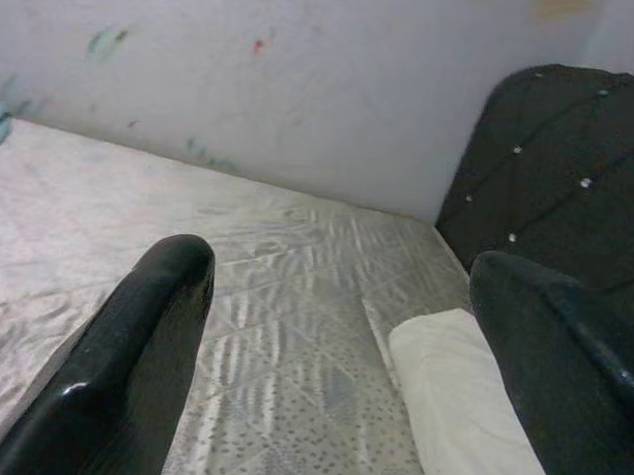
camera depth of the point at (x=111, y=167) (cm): 109.7
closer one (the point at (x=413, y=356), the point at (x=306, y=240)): point at (x=413, y=356)
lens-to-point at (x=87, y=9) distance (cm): 113.6
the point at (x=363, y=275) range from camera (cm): 94.9
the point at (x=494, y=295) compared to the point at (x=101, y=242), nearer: point at (x=494, y=295)
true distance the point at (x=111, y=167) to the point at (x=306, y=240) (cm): 55.1
